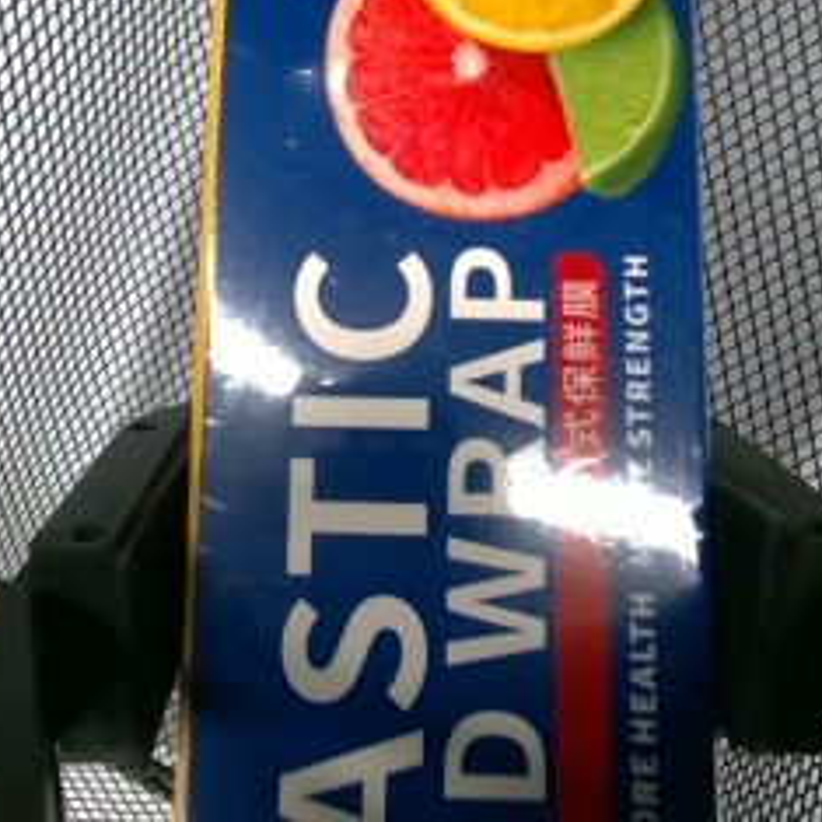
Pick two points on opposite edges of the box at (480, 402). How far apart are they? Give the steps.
Actual span ≈ 5.3 cm
Endpoints: (204, 402), (704, 402)
Apparent span = 704 − 204 = 500 px
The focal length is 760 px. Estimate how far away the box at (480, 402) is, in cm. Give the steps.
Depth = focal length × actual span ÷ apparent span = 760 × 5.3 ÷ 500 = 8.1 cm
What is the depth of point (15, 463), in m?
0.217
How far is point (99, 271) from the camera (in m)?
0.204
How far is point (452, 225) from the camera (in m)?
0.082
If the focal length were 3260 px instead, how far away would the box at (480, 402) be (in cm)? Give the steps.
Depth = focal length × actual span ÷ apparent span = 3260 × 5.3 ÷ 500 = 34.6 cm
